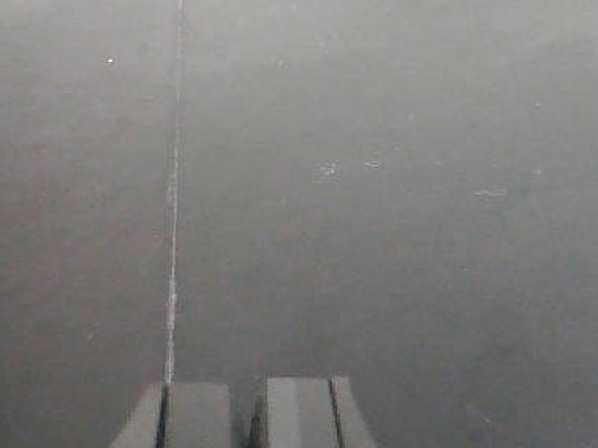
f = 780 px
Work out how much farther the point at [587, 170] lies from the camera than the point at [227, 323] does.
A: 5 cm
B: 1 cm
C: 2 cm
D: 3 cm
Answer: A
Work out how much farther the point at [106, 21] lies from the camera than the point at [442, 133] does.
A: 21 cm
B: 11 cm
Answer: A
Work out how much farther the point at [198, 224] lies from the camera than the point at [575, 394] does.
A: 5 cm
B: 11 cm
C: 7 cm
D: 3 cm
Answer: B
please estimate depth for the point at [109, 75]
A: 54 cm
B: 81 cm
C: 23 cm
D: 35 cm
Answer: A
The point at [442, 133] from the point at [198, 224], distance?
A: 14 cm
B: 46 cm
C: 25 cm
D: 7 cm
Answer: A
